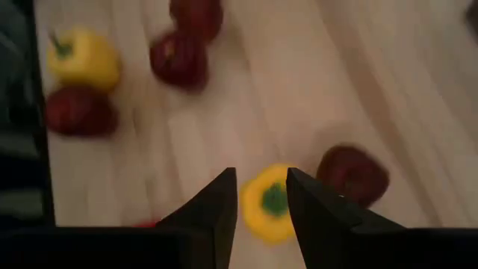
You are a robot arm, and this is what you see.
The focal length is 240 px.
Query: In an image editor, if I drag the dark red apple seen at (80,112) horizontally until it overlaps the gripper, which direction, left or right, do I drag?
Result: Right.
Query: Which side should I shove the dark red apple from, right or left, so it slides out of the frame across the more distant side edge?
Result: Left.
